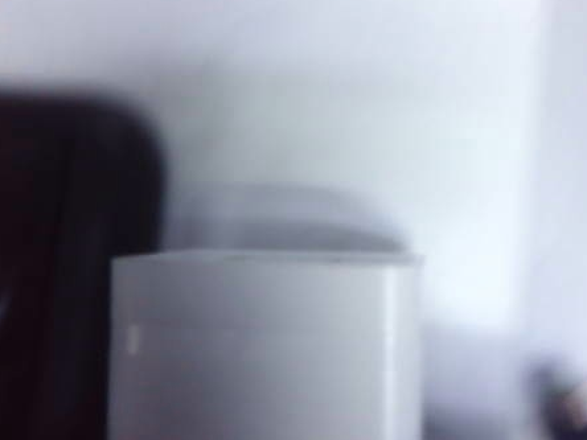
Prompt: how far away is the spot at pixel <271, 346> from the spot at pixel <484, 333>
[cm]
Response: Somewhere around 4.1 cm.

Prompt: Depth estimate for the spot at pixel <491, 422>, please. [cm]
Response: The depth is 10.6 cm.

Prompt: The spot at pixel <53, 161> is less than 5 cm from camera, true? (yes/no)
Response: No

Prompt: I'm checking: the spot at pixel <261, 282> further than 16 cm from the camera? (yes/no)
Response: No

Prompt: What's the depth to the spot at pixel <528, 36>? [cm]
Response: Its depth is about 10.4 cm.

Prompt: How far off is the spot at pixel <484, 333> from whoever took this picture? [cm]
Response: Depth: 10.7 cm.

